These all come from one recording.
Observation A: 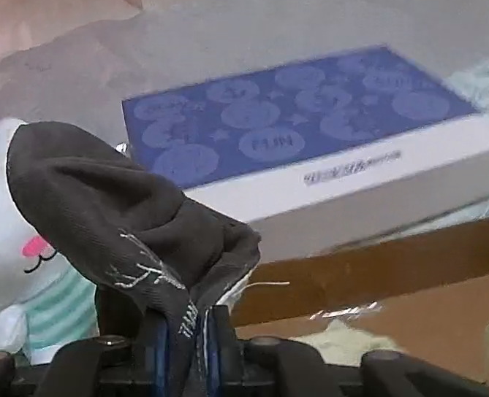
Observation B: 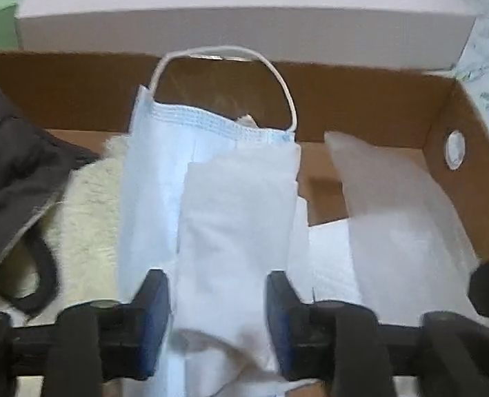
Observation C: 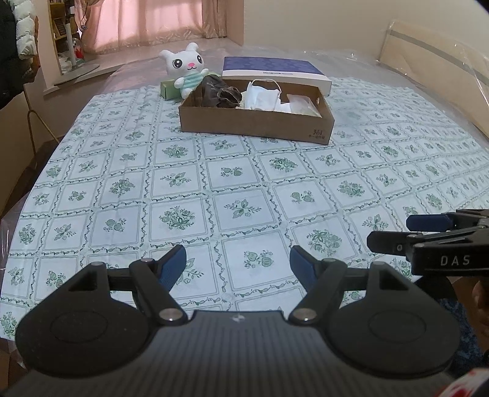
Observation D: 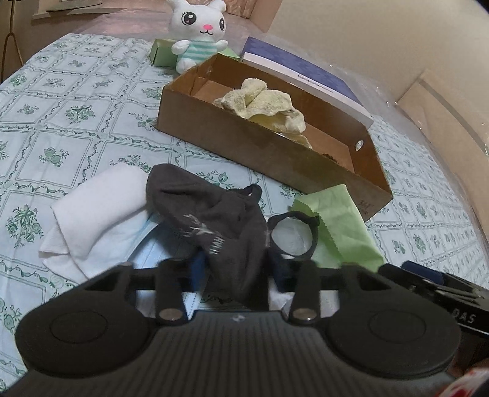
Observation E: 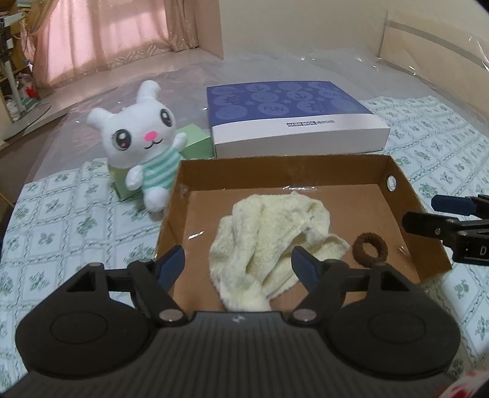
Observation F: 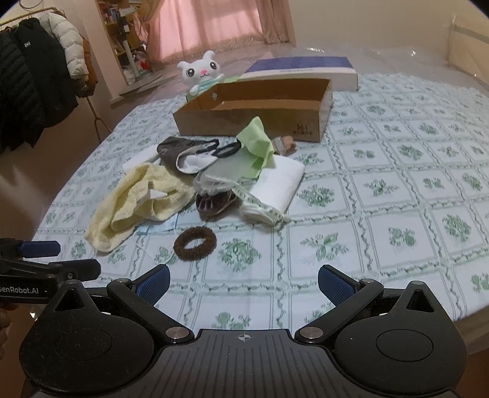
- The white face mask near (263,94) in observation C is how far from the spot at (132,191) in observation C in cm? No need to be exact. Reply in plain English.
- approx 39 cm
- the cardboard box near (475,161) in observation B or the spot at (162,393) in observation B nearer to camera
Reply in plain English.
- Closer: the spot at (162,393) in observation B
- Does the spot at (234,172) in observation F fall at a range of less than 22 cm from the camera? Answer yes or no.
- no
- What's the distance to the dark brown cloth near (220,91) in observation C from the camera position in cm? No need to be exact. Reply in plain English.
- Estimated at 50 cm.
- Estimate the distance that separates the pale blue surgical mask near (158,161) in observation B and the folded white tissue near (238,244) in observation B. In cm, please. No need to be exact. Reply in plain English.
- That's roughly 5 cm.
